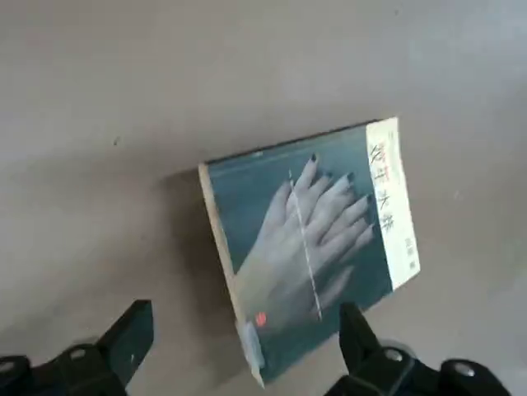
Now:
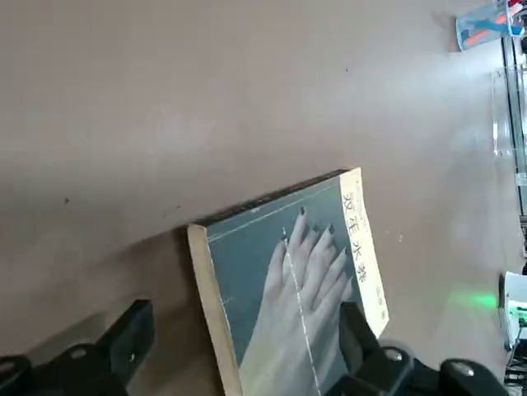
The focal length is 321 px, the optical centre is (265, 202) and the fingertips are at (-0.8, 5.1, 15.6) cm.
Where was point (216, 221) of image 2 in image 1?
[218, 161]
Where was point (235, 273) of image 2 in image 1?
[235, 203]
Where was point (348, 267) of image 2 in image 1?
[369, 214]
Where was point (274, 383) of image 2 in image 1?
[269, 297]
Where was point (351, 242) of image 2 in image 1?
[376, 191]
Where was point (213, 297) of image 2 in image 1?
[215, 219]
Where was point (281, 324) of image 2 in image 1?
[281, 251]
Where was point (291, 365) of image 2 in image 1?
[289, 287]
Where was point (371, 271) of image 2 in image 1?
[401, 222]
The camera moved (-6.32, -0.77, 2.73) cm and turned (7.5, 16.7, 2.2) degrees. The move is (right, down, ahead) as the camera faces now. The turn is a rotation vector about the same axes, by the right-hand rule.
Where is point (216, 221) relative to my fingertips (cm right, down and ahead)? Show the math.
Match in image 1: (218, 161)
Lens distortion: small
Without the rotation = (218, 161) rotated by (-7.5, -16.7, -2.2) degrees = (115, 206)
Parallax in x = 115 - 216 = -101 px
Pixels from centre = 115 - 265 = -150 px
Depth = (focal length * move right - pixels from centre * move ahead) / parallax = (321 * (-6.32) - (-150) * 2.73) / (-101) = (-2028.72 - (-409.5)) / (-101) = -1619.22 / (-101) = 16.0 cm
Right of the camera = (x - centre x) * depth / focal length = (216 - 265) * 16.0 / 321 = -2.4 cm
Down from the camera = (y - centre y) * depth / focal length = (221 - 202) * 16.0 / 321 = 0.9 cm
From the fingertips = (right, down, depth) - fingertips = (-2.4, 0.9, 16.0) - (-0.8, 5.1, 15.6) = (-1.6, -4.2, 0.4) cm
Between the fingers? no
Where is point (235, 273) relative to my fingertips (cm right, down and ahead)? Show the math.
Match in image 1: (235, 203)
Lens distortion: small
Without the rotation = (235, 203) rotated by (-7.5, -16.7, -2.2) degrees = (135, 250)
Parallax in x = 135 - 235 = -100 px
Pixels from centre = 135 - 265 = -130 px
Depth = (focal length * move right - pixels from centre * move ahead) / parallax = (321 * (-6.32) - (-130) * 2.73) / (-100) = (-2028.72 - (-354.9)) / (-100) = -1673.82 / (-100) = 16.7 cm
Right of the camera = (x - centre x) * depth / focal length = (235 - 265) * 16.7 / 321 = -1.6 cm
Down from the camera = (y - centre y) * depth / focal length = (273 - 202) * 16.7 / 321 = 3.7 cm
From the fingertips = (right, down, depth) - fingertips = (-1.6, 3.7, 16.7) - (-0.8, 5.1, 15.6) = (-0.8, -1.4, 1.1) cm
Between the fingers? maybe
